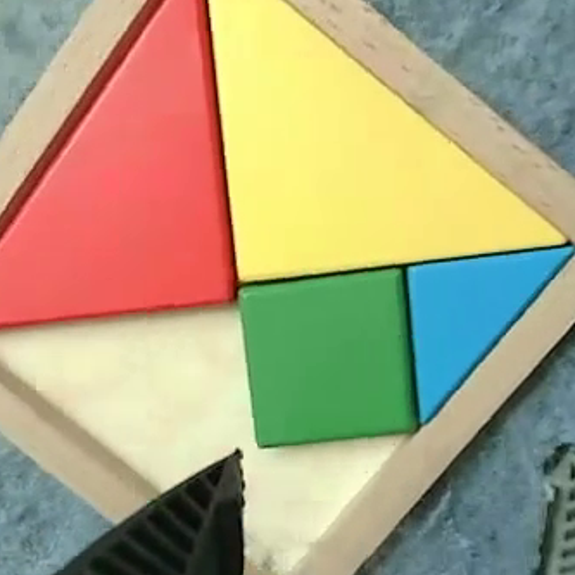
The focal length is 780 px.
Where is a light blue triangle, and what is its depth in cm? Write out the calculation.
Location: (467, 318)
Edges: (417, 266), (500, 338)
Apparent span = sqrt((500 - 417)**2 + (338 - 266)**2) = 110 px
Actual span ~ 2.3 cm
Depth = focal length * actual span / apparent span = 780 * 2.3 / 110 = 16.3 cm
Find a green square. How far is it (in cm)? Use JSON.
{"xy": [328, 358], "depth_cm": 16.8}
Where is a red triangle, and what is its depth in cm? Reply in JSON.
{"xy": [121, 190], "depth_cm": 16.6}
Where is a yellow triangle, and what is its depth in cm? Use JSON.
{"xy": [337, 156], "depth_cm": 16.0}
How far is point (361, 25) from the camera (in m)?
0.156
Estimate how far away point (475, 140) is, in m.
0.157
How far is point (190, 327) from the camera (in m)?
0.178
